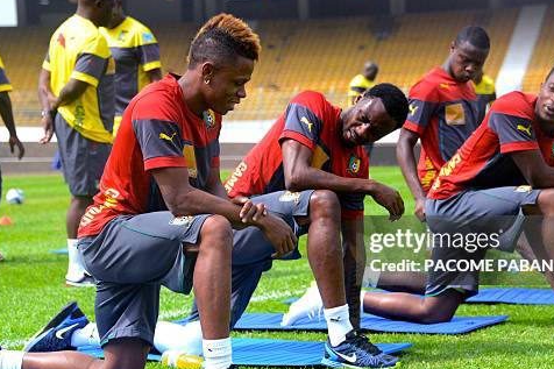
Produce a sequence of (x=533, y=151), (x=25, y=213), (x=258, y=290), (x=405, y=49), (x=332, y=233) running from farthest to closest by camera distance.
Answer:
(x=405, y=49), (x=25, y=213), (x=258, y=290), (x=533, y=151), (x=332, y=233)

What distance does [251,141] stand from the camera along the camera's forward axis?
194 feet

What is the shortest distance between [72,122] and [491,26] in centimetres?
5580

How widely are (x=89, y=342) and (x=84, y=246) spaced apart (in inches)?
66.2

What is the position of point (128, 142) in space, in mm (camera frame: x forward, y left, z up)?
(9332, 631, 178)

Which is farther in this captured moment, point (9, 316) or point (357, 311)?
point (9, 316)

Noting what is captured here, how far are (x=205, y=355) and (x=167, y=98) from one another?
1156 millimetres

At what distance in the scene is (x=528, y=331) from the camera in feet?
42.2

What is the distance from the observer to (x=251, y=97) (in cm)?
6637

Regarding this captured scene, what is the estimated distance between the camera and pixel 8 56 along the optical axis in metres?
78.1

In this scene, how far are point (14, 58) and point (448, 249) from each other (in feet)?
214

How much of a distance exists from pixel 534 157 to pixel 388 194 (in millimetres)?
1995

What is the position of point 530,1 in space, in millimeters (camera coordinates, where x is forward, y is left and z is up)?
(74718, -8633, 6231)

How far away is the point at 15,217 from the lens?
3237cm

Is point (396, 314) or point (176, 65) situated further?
point (176, 65)

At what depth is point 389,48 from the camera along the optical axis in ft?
242

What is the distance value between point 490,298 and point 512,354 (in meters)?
4.61

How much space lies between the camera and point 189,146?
9.38m

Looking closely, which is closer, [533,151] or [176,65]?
[533,151]

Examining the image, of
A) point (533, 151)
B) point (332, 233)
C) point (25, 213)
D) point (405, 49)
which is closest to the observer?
point (332, 233)

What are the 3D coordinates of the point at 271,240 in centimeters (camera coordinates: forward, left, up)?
(910, 2, -23)

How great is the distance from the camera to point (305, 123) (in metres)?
11.1

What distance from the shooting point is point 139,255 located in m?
9.08
